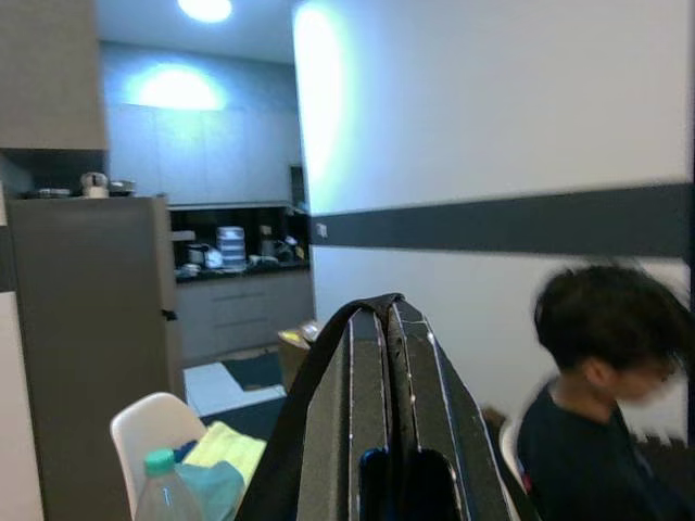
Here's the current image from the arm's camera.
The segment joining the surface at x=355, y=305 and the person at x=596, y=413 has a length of 757 mm.
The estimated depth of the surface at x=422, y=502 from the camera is 65 mm.
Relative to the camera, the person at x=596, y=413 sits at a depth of 705 mm.
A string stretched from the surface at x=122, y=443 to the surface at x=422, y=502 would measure 1108 mm.
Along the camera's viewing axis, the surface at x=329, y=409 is 71 mm out.
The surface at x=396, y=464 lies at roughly 67 mm from the camera.
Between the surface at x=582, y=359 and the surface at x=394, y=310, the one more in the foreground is the surface at x=394, y=310.
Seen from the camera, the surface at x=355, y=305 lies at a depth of 110 mm.
